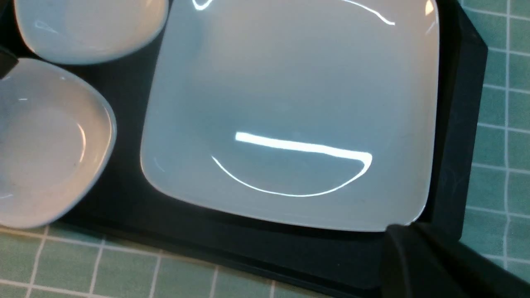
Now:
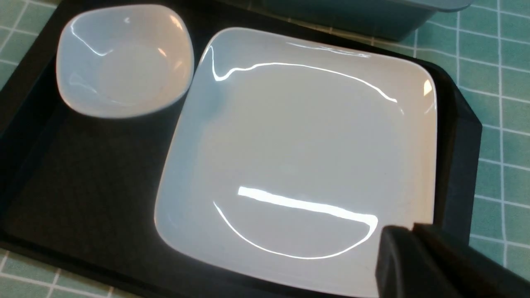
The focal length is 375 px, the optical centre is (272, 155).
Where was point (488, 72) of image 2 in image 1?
out of view
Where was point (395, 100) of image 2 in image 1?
[394, 23]
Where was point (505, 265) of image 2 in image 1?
[505, 192]
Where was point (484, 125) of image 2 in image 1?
[490, 48]
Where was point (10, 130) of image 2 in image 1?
out of view
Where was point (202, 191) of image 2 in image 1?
[190, 134]
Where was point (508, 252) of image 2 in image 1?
[510, 179]
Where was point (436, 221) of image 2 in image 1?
[436, 154]
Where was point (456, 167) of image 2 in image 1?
[458, 95]
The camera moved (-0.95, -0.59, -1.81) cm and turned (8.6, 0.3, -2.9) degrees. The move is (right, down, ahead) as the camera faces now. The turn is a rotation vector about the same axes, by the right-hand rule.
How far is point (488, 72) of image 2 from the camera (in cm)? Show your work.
In image 1: out of view, so can't triangulate
Depth by eye ≈ 41.7 cm
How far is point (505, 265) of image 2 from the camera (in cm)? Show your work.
In image 1: (505, 192)
Lens distortion: small
With the camera's turn undone = (505, 192) rotated by (-8.6, -0.3, 2.9) degrees = (505, 262)
Shift in y = 262 − 265 = -3 px, too small to triangulate
Depth by eye ≈ 34.2 cm
